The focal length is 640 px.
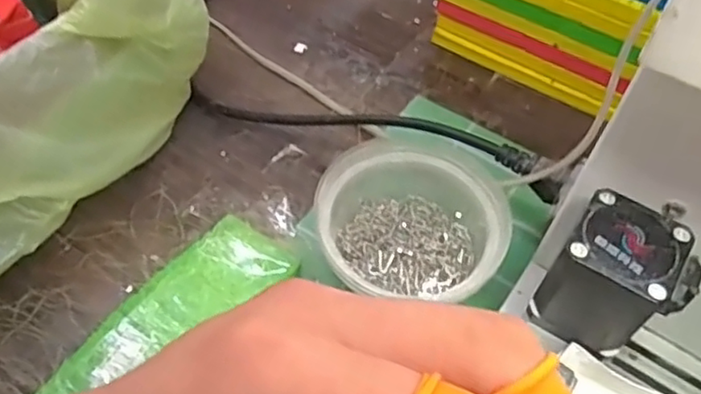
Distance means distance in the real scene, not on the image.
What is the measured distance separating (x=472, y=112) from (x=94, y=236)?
25.9cm

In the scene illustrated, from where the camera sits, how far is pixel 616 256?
254 mm

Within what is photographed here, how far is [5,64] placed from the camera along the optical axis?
0.998ft

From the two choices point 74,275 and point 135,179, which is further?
point 135,179

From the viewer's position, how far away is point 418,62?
18.64 inches

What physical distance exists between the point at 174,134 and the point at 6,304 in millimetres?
144

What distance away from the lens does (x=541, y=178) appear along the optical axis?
1.121ft

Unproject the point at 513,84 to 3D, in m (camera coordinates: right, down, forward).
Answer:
(0.118, -0.081, 0.467)

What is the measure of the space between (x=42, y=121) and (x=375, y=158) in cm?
17.5

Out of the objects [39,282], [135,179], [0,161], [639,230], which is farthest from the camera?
[135,179]

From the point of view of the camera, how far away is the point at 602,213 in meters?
0.266

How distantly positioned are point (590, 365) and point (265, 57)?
300 mm

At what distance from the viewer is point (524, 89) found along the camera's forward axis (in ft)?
1.522

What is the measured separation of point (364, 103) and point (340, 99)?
0.69 inches

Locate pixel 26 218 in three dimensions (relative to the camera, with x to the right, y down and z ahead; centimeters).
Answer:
(-16.9, 1.1, 32.8)

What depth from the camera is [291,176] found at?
0.408 metres

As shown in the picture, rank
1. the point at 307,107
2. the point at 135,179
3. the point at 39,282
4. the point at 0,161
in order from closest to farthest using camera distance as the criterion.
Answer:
the point at 0,161 < the point at 39,282 < the point at 135,179 < the point at 307,107

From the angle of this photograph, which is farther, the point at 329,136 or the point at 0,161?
the point at 329,136

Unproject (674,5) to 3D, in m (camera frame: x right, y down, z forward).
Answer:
(0.090, -0.053, 0.180)

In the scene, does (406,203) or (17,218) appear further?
(406,203)

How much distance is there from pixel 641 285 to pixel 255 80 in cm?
29.3

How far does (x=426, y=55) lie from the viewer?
0.478 metres

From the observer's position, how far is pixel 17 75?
30.7cm
